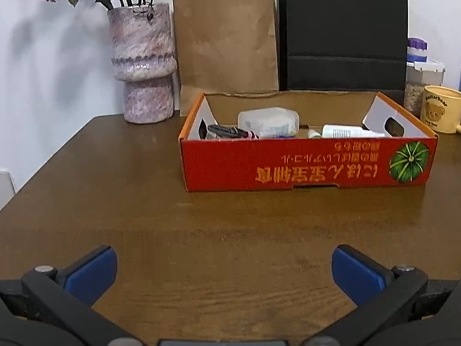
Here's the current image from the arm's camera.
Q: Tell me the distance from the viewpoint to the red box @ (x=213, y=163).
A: ~40.9 cm
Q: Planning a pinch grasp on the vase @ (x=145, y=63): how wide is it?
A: ~12.6 cm
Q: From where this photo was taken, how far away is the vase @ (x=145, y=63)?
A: ~62.3 cm
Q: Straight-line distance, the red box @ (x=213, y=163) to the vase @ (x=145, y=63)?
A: ~32.1 cm
